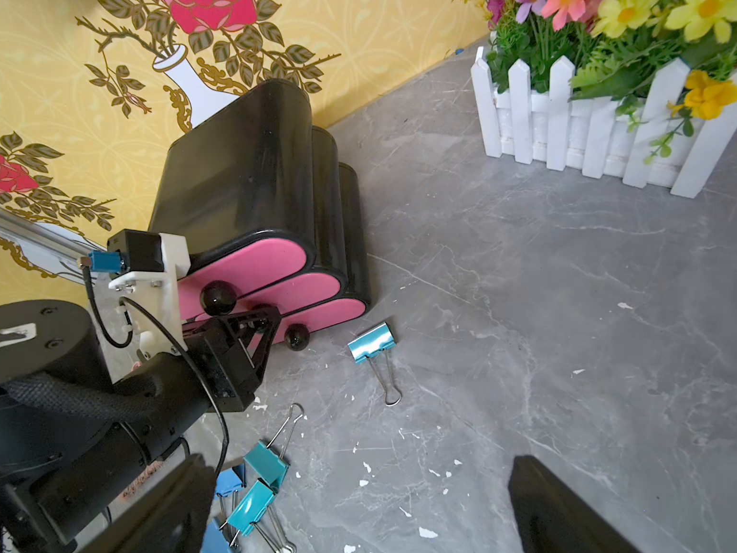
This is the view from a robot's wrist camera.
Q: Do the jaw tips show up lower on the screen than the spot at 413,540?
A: no
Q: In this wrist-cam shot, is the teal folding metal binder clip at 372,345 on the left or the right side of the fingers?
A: right
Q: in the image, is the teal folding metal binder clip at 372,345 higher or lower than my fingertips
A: higher
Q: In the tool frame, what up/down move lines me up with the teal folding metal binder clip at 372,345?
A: down by 13 centimeters
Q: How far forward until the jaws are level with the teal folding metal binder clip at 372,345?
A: 23 centimeters
